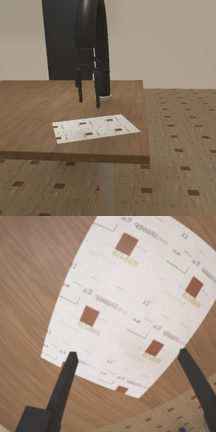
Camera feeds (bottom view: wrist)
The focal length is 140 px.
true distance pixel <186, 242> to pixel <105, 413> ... 37 cm.
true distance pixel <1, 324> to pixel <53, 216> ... 21 cm.
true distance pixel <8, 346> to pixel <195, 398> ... 204 cm.
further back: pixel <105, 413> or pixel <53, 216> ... Pixel <105, 413>.
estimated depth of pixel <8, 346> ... 24 cm.
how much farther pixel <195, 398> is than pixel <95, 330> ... 122 cm.
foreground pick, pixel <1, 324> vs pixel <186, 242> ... Pixel <186, 242>.
